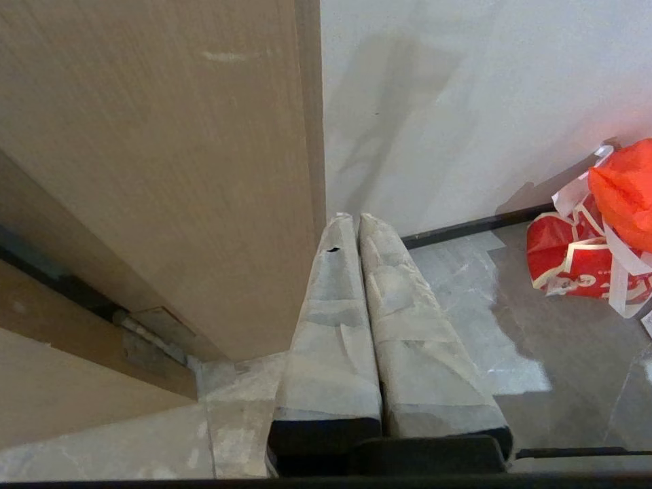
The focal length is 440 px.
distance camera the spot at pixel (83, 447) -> Depth: 0.765 meters.
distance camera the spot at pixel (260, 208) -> Depth: 0.368 meters.
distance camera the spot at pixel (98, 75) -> Depth: 0.224 meters.
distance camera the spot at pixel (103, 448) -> Depth: 0.766 meters.
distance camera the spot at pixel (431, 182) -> Depth: 0.734 meters.
